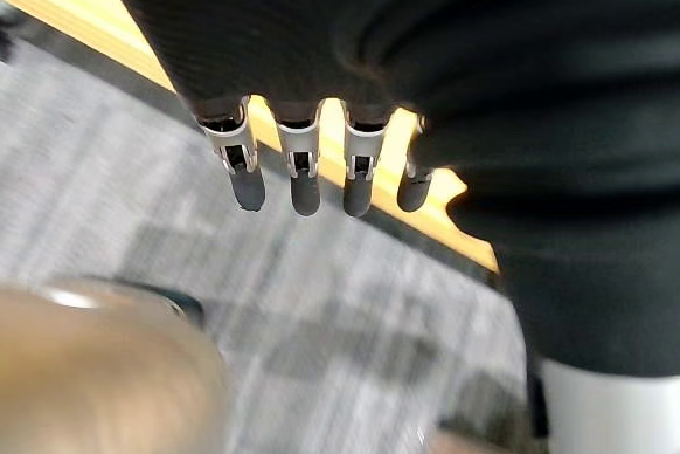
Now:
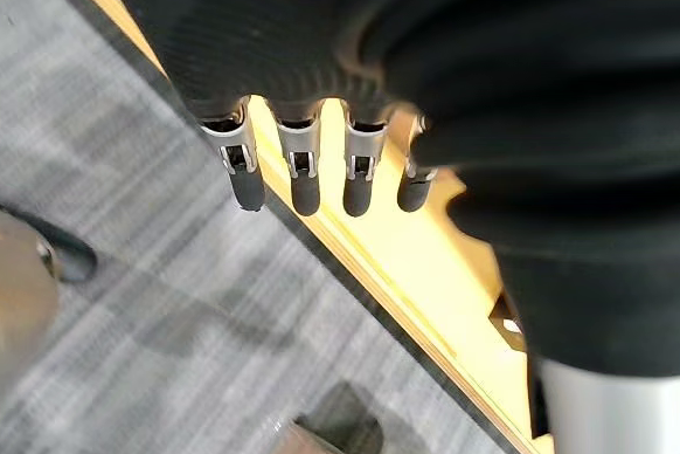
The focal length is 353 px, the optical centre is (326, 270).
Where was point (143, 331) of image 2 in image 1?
[260, 364]
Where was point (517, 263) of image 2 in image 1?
on the gripper
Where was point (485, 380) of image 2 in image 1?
hidden
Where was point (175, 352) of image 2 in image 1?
[295, 377]
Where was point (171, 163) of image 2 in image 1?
hidden
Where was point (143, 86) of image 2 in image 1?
[189, 134]
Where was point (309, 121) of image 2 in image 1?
on the gripper
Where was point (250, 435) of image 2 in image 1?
[394, 448]
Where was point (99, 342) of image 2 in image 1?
[224, 385]
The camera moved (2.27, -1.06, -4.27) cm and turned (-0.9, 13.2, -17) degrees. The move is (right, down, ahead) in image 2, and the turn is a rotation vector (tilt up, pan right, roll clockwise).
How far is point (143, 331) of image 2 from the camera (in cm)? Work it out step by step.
In image 1: (260, 364)
Lens distortion: small
Without the rotation = (260, 364) rotated by (0.9, -13.2, 17) degrees = (145, 328)
Shift in y = 328 - 331 = -3 px, too small to triangulate
Depth by eye ≈ 52.4 cm
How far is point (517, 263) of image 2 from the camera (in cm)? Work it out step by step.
In image 1: it moves with the camera, so can't triangulate
Depth by eye ≈ 6.3 cm
